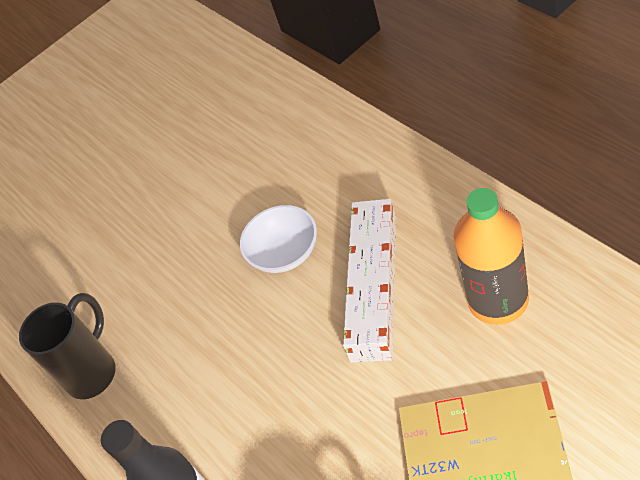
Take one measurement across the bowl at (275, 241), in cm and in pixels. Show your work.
Actual span ≈ 9.4 cm
Opposite edges: (252, 265), (306, 211)
Span in pixels = √((306 − 252)² + (265 − 211)²) = 76 px
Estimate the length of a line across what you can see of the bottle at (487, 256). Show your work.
Actual span ≈ 6.5 cm
Opposite edges: (458, 260), (523, 252)
Span in pixels = √((523 − 458)² + (260 − 252)²) = 65 px
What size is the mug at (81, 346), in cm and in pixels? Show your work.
Actual span ≈ 12.2 cm
Opposite edges: (41, 306), (113, 377)
Span in pixels = √((113 − 41)² + (377 − 306)²) = 101 px
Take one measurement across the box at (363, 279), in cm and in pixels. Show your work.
Actual span ≈ 5.4 cm
Opposite edges: (347, 279), (394, 281)
Span in pixels = √((394 − 347)² + (281 − 279)²) = 47 px
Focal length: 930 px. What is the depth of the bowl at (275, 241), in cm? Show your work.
Distance from the camera = focal length × actual span ÷ span in pixels = 930 × 9.4 ÷ 76 = 115.0 cm
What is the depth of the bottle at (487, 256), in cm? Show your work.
Distance from the camera = focal length × actual span ÷ span in pixels = 930 × 6.5 ÷ 65 = 93.0 cm
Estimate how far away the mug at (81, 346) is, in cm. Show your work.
Distance from the camera = focal length × actual span ÷ span in pixels = 930 × 12.2 ÷ 101 = 112.3 cm
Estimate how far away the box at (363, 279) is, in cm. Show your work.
Distance from the camera = focal length × actual span ÷ span in pixels = 930 × 5.4 ÷ 47 = 106.9 cm
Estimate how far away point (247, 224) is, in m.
1.15
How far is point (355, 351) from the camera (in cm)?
102.0
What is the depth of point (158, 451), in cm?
83.4
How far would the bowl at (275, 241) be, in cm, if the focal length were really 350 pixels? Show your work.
Distance from the camera = focal length × actual span ÷ span in pixels = 350 × 9.4 ÷ 76 = 43.3 cm
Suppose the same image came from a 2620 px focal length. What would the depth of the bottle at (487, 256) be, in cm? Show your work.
Distance from the camera = focal length × actual span ÷ span in pixels = 2620 × 6.5 ÷ 65 = 262.0 cm
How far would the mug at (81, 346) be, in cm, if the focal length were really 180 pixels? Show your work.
Distance from the camera = focal length × actual span ÷ span in pixels = 180 × 12.2 ÷ 101 = 21.7 cm
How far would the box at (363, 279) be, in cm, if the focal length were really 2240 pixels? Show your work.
Distance from the camera = focal length × actual span ÷ span in pixels = 2240 × 5.4 ÷ 47 = 257.4 cm
